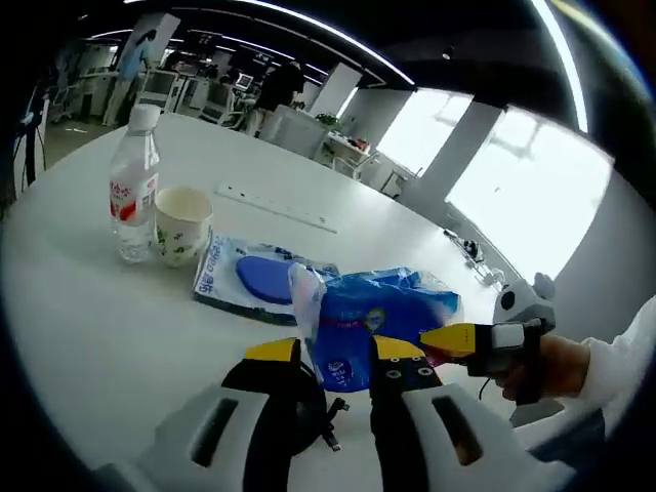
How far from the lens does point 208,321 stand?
194 millimetres

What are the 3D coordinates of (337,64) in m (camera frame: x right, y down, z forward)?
(0.081, -4.674, 4.178)

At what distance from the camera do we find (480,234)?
2025 millimetres

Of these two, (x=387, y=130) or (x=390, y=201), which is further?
(x=387, y=130)

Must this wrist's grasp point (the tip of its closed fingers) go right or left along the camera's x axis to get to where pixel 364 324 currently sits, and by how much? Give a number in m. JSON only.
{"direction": "right", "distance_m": 0.023}

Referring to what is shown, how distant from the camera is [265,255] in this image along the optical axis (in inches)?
12.44

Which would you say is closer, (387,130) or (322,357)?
(322,357)

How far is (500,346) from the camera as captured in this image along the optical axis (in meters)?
0.122

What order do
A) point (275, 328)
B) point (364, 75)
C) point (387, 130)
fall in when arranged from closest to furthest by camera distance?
point (275, 328) < point (387, 130) < point (364, 75)

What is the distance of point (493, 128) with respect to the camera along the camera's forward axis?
6.431ft

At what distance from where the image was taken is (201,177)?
1.285 feet

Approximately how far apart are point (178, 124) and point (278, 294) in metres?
0.802

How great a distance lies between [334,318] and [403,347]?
5.3 cm

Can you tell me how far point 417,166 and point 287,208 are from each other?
129.25 inches

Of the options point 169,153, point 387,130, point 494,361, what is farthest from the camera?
point 387,130

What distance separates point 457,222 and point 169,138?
2.698 m

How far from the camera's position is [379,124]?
4267 millimetres

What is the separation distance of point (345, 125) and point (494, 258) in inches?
200.64

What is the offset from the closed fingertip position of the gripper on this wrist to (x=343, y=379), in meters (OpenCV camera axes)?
(0.009, 0.046, 0.008)

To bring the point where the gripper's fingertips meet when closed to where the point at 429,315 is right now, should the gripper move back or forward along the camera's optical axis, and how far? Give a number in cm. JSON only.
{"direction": "forward", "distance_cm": 3.2}

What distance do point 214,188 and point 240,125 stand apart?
2615 millimetres

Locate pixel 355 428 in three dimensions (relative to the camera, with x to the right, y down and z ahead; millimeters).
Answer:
(22, 201, 171)

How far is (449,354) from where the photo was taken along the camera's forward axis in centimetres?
13.9

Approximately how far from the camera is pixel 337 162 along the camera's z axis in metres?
2.953

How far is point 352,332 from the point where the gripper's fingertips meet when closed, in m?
0.021

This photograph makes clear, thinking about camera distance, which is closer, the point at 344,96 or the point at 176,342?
the point at 176,342

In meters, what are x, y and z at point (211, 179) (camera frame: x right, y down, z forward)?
(-0.271, -0.141, 0.407)
